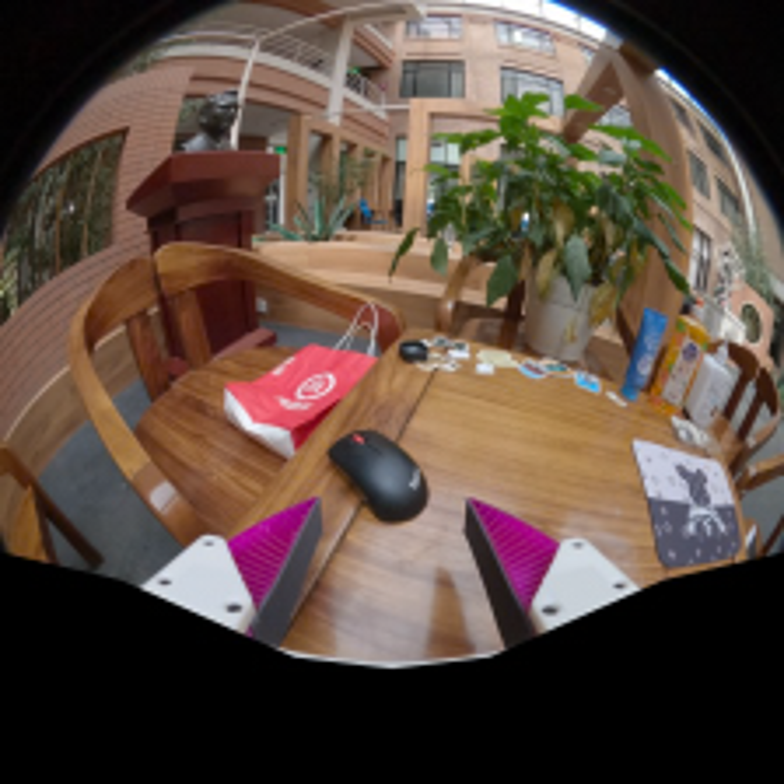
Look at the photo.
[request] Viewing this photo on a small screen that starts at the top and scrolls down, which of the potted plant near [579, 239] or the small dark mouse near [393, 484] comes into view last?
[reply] The small dark mouse.
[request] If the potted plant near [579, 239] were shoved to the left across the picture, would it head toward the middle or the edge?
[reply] The middle.
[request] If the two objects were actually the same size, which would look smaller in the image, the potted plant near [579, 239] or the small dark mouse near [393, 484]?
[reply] The potted plant.
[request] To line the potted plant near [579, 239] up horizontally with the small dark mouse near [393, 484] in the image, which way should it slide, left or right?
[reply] Left.
